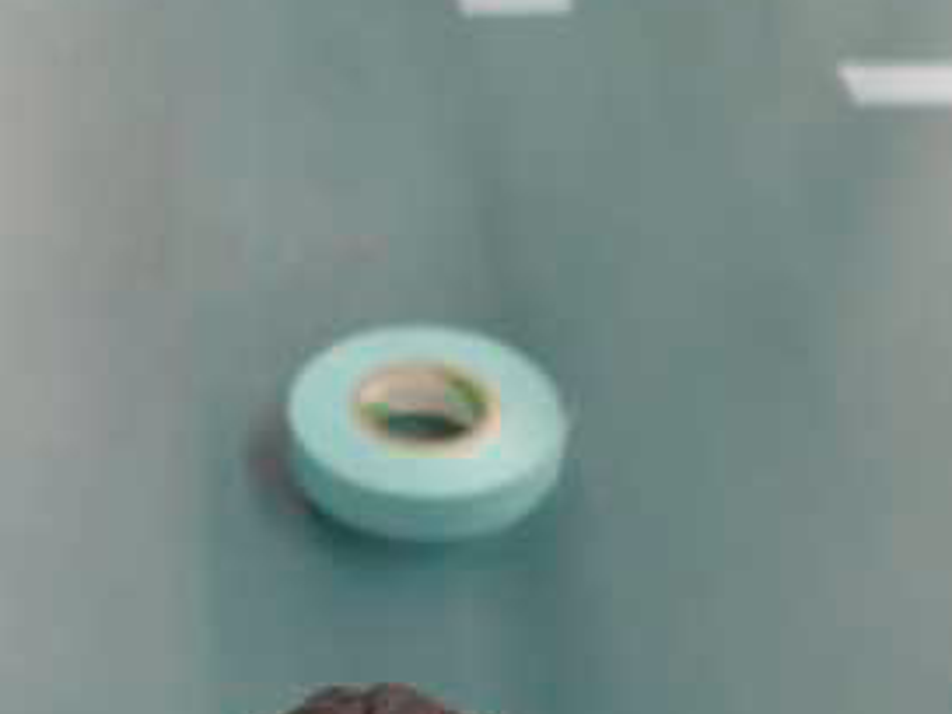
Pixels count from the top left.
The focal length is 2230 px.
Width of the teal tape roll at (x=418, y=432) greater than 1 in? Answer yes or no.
Yes
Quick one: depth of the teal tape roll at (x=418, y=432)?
17.5 in
